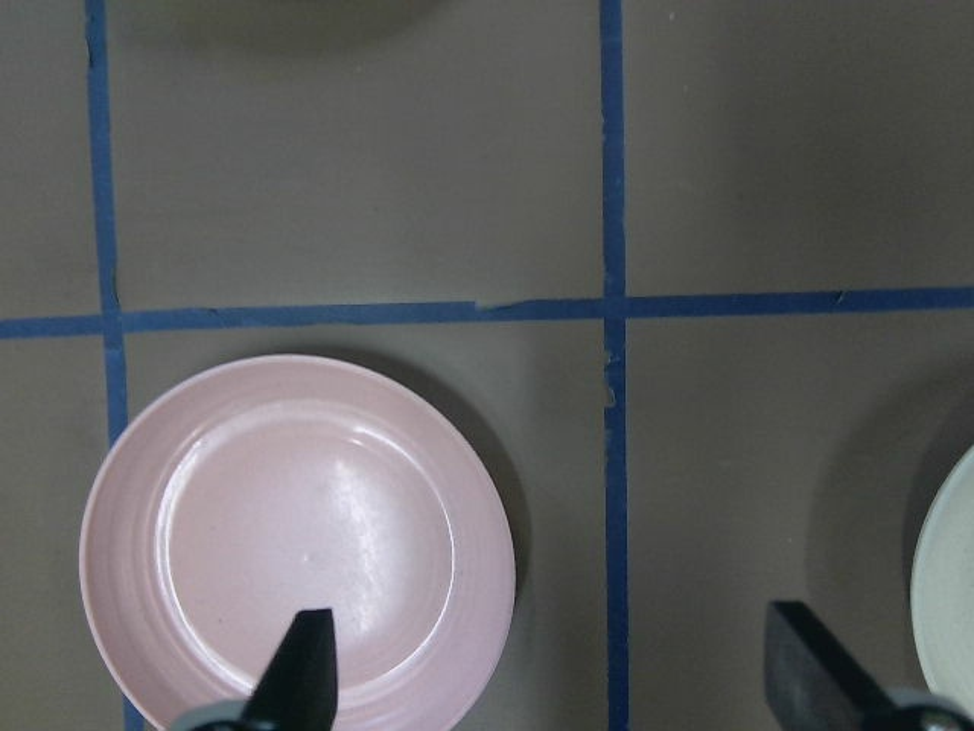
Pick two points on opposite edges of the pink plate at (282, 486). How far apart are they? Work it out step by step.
True span ≈ 20.4 cm
Edges: (81, 543), (510, 543)
Apparent span = 510 - 81 = 429 px
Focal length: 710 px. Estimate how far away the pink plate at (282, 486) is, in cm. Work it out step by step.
Depth = focal length × true span / apparent span = 710 × 20.4 / 429 = 33.8 cm
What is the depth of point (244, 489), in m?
0.336
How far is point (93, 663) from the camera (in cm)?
35.0
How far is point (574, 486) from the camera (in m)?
0.326
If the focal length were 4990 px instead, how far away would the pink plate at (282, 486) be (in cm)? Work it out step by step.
Depth = focal length × true span / apparent span = 4990 × 20.4 / 429 = 237.3 cm
